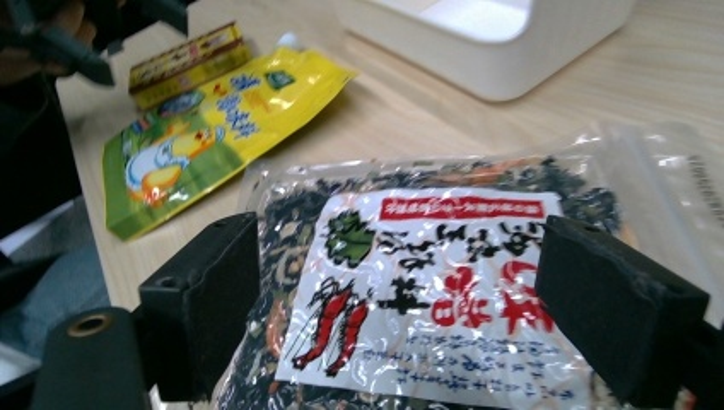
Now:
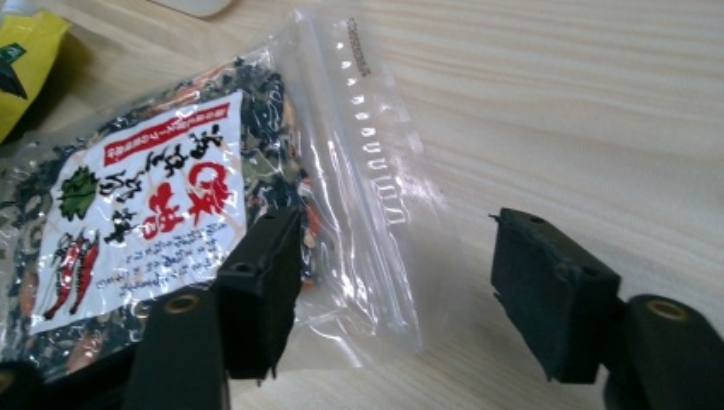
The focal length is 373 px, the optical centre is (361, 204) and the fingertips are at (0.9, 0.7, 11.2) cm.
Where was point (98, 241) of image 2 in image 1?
[369, 301]
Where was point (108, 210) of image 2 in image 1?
[387, 271]
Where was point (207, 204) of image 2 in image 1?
[529, 314]
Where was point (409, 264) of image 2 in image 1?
out of view
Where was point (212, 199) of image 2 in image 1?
[537, 310]
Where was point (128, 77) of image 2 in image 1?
[390, 132]
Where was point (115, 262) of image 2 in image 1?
[392, 335]
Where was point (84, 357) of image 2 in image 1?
out of view
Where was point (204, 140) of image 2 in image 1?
[520, 236]
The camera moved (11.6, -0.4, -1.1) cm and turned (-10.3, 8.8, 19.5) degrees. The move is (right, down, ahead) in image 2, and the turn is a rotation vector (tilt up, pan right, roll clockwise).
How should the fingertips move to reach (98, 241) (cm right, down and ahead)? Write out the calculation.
Match in image 1: (369, 301)
Lens distortion: small
Corrected for the turn = (369, 301) rotated by (10.3, -8.8, -19.5) degrees = (333, 235)
Parallax in x = 333 - 98 = 235 px
Pixels from centre = 333 - 361 = -28 px
Depth = (focal length * move right - pixels from centre * move ahead) / parallax = (373 * 11.6 - (-28) * (-1.1)) / 235 = (4326.8 - 30.8) / 235 = 4296 / 235 = 18.3 cm
Right of the camera ~ -13.1 cm
Down from the camera ~ 1.8 cm
From the fingertips = (right, down, depth) - fingertips = (-13.1, 1.8, 18.3) - (0.9, 0.7, 11.2) = (-14.0, 1.1, 7.1) cm
Is that point where the fingertips would close? no
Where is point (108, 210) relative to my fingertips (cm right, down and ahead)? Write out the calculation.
Match in image 1: (387, 271)
Lens distortion: small
Corrected for the turn = (387, 271) rotated by (10.3, -8.8, -19.5) degrees = (340, 202)
Parallax in x = 340 - 108 = 232 px
Pixels from centre = 340 - 361 = -21 px
Depth = (focal length * move right - pixels from centre * move ahead) / parallax = (373 * 11.6 - (-21) * (-1.1)) / 232 = (4326.8 - 23.1) / 232 = 4303.7 / 232 = 18.6 cm
Right of the camera ~ -12.8 cm
Down from the camera ~ 0.3 cm
From the fingertips = (right, down, depth) - fingertips = (-12.8, 0.3, 18.6) - (0.9, 0.7, 11.2) = (-13.7, -0.4, 7.4) cm
Is that point where the fingertips would close? no
